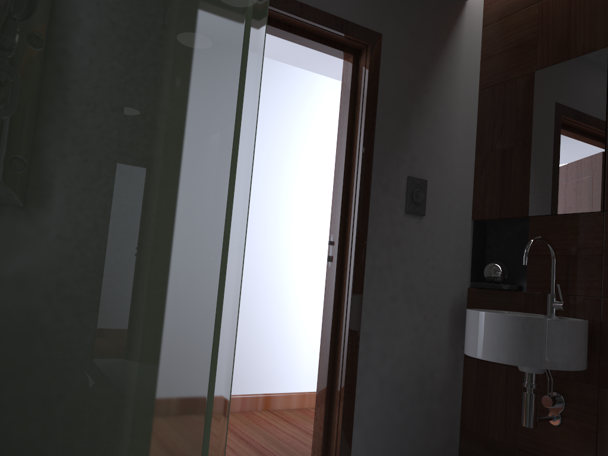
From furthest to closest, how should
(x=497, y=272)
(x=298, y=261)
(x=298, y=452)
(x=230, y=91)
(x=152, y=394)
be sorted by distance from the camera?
(x=298, y=261) > (x=298, y=452) > (x=497, y=272) > (x=230, y=91) > (x=152, y=394)

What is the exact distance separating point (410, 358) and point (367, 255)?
1.64 feet

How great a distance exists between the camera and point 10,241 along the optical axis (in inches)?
34.3

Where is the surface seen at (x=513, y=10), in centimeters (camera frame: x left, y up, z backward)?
(-97, 100, -243)

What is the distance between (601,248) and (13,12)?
1.96 meters

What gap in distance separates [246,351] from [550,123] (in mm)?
2369

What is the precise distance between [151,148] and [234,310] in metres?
0.36

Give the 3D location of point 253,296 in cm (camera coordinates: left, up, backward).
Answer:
(35, -47, -364)

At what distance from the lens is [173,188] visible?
1.01 metres

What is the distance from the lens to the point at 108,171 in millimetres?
953

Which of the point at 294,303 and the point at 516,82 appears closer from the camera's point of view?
the point at 516,82

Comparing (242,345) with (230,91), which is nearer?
(230,91)

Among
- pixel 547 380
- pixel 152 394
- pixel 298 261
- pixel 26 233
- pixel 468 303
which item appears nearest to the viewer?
pixel 26 233

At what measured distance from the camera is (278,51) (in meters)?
3.64

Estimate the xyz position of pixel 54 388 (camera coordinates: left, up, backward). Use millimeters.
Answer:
(424, -272, -896)

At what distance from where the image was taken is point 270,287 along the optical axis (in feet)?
12.2

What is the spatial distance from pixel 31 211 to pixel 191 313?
1.11 feet

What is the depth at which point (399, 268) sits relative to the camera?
2.26m

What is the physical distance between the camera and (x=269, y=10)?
2013 mm

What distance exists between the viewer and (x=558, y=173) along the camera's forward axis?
2129mm

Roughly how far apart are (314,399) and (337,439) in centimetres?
179

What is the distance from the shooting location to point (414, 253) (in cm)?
231

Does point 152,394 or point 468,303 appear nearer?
point 152,394
